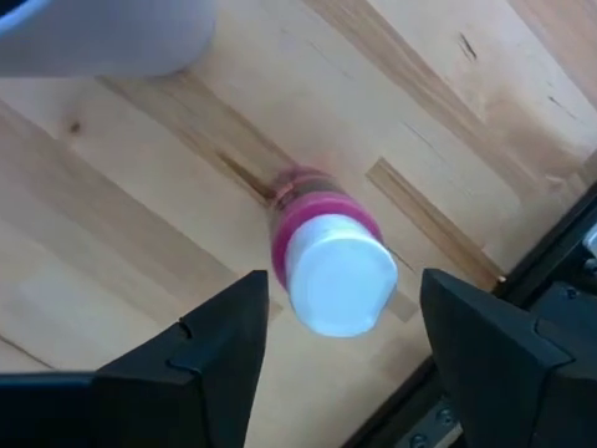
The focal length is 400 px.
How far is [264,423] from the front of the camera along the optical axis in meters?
0.22

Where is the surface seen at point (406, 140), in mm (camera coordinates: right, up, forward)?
(50, 39, 186)

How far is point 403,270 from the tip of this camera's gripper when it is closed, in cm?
10.2

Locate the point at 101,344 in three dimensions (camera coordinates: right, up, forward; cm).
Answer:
(-9.6, -5.8, 20.1)

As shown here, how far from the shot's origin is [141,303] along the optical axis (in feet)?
0.65

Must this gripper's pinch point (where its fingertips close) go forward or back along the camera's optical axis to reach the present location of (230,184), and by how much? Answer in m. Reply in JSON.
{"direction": "forward", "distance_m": 0.077}

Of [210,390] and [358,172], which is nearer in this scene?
[210,390]

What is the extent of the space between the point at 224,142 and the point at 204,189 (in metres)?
0.02

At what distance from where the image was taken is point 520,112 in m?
0.19

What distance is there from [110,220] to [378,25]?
147 millimetres

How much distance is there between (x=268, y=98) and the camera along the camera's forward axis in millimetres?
177

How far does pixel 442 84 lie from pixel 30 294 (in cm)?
21.3

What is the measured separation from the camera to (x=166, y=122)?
17.6cm

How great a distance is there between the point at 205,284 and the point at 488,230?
0.14 meters

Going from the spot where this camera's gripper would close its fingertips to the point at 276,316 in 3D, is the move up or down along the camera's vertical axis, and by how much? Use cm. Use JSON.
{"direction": "down", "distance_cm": 2.9}

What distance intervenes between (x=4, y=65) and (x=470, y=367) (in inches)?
3.74

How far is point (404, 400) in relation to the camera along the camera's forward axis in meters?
0.22

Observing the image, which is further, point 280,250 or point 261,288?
point 280,250

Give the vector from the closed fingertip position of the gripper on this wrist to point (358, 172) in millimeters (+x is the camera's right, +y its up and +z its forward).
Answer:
(13, 42, 79)

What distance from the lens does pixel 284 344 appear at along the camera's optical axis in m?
0.21

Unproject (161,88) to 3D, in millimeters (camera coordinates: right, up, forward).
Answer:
(-58, 57, 173)

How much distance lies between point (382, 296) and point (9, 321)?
0.19 meters

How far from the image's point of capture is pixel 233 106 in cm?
17.7

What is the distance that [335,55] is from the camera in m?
0.17

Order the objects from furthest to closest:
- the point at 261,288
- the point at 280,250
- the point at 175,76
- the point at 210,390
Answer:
the point at 175,76 → the point at 280,250 → the point at 261,288 → the point at 210,390

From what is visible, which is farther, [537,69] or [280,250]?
[537,69]

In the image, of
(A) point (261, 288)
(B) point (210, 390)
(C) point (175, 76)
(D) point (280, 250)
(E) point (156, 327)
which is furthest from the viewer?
(E) point (156, 327)
